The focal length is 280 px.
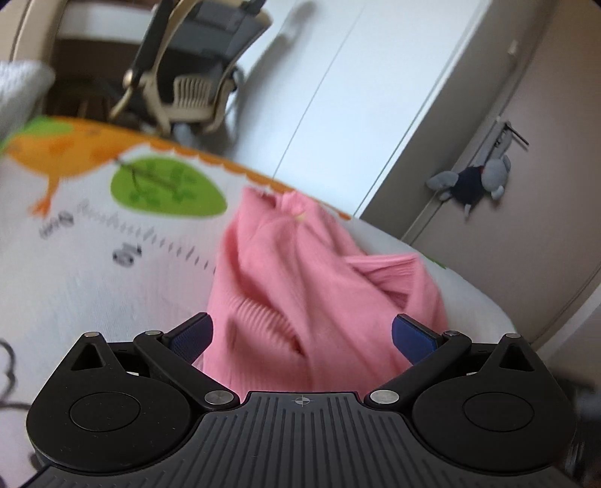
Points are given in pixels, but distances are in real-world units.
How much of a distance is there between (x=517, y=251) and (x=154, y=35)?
151.2 cm

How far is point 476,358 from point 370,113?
0.822 m

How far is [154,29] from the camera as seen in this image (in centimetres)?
51.6

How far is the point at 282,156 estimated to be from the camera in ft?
3.370

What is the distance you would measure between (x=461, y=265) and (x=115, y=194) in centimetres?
125.9

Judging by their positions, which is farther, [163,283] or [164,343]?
[163,283]

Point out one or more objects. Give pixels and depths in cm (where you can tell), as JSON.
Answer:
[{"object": "pink knitted sweater", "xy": [300, 270]}, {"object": "white play mat", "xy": [93, 262], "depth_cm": 19.9}, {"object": "orange bird", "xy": [53, 146]}, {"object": "beige door", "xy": [544, 112]}, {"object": "green leaf", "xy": [165, 187], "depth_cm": 32.4}, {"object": "office chair", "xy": [195, 67], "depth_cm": 81.6}]

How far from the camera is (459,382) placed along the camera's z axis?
2.38 inches

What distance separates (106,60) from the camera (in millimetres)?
927

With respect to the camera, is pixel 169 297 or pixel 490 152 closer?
pixel 169 297

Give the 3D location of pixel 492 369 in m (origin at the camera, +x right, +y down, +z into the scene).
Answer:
(0.056, 0.035, 0.063)

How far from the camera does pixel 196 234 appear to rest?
28.9cm

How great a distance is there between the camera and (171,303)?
0.687ft

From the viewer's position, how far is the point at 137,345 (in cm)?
8.0

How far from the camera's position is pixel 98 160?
0.297 meters

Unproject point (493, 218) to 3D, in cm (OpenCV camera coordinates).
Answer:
(80.8, -13.1, 98.5)

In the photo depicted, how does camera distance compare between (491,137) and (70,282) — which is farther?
(491,137)

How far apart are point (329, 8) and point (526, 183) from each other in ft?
3.430
